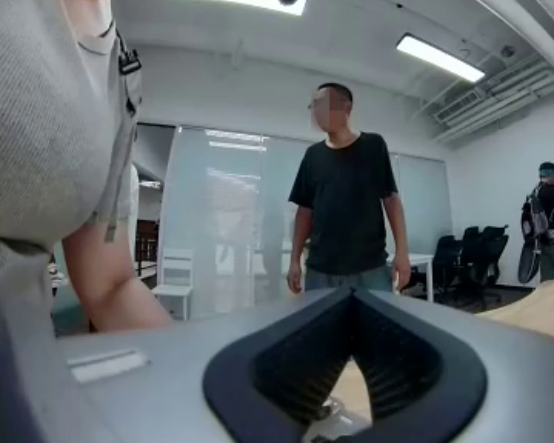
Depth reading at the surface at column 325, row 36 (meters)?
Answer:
~2.31 m
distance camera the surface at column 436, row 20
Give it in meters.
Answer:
~1.51 m
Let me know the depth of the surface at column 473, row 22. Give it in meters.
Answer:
~1.31 m
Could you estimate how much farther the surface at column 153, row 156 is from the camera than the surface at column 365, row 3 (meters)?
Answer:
~1.99 m
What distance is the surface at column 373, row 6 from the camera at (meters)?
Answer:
~1.67 m
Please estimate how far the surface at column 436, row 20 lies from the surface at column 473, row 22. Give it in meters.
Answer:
~0.45 m
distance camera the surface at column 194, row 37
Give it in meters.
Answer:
~2.67 m
